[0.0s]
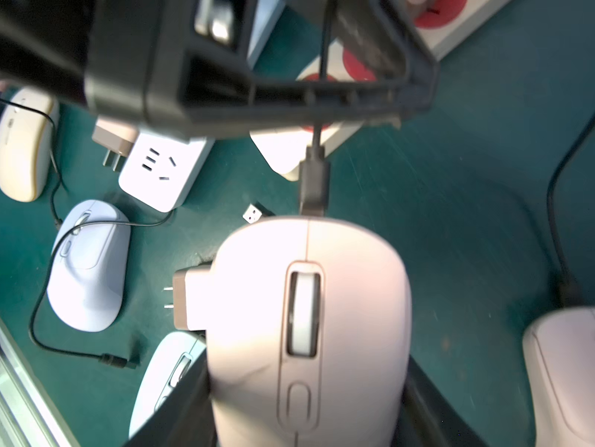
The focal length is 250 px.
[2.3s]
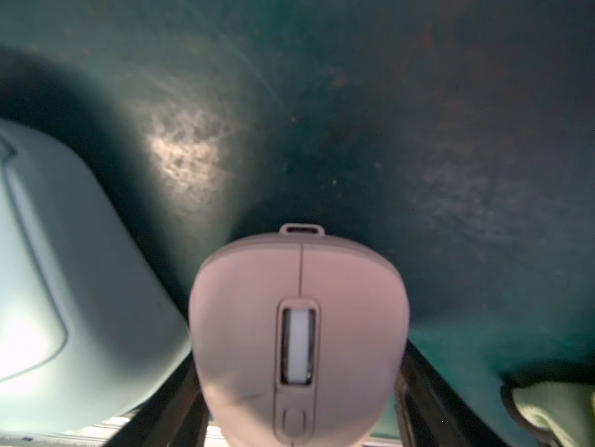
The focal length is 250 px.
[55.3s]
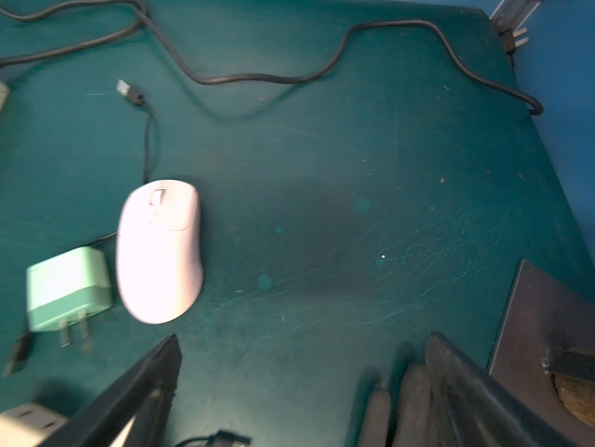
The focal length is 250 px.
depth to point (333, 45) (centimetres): 33.5
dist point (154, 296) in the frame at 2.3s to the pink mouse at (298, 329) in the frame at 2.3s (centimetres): 4.9
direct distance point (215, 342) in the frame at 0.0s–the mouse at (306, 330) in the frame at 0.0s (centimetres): 2.7
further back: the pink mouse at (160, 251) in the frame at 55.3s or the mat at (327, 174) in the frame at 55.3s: mat
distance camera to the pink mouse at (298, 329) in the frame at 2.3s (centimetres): 6.5
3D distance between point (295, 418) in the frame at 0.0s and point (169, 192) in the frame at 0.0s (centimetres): 17.0
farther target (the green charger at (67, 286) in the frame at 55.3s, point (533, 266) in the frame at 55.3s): point (533, 266) in the frame at 55.3s
